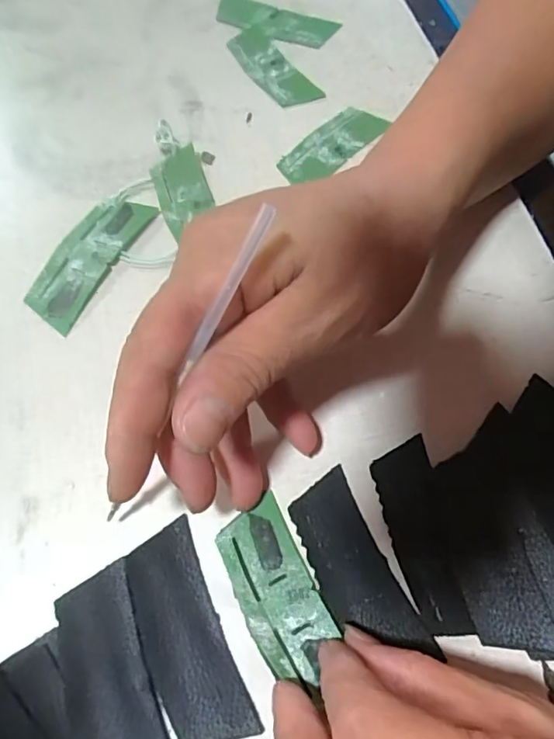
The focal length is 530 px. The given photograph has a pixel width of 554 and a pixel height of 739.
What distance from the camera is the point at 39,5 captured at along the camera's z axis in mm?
332

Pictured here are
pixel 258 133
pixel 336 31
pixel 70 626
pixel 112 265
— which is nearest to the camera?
pixel 70 626

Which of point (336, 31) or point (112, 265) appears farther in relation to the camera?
point (336, 31)

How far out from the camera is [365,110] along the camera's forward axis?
0.997ft

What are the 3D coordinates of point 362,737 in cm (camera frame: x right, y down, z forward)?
(2.1, 9.2, 13.3)

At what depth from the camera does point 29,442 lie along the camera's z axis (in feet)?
0.718

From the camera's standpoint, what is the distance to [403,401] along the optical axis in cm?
23.1

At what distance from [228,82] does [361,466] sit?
0.233m

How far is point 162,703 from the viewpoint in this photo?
0.179 metres

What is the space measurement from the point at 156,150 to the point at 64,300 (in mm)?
99

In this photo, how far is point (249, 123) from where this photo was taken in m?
0.298

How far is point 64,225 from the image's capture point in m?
0.261

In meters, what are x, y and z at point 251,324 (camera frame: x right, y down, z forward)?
(-0.008, -0.013, 0.160)

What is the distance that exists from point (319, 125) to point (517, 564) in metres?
0.241

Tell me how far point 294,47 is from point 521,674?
34.1cm

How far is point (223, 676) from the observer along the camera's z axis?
18.5 centimetres

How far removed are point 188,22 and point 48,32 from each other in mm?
86

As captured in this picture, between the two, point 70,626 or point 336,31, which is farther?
point 336,31

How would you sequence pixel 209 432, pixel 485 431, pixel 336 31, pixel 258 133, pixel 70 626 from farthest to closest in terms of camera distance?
pixel 336 31 → pixel 258 133 → pixel 485 431 → pixel 70 626 → pixel 209 432

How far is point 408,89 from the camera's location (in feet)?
1.026

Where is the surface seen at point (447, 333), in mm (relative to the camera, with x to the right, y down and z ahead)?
(78, -17, 245)

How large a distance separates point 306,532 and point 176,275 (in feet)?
0.361

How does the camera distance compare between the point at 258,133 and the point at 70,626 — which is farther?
the point at 258,133
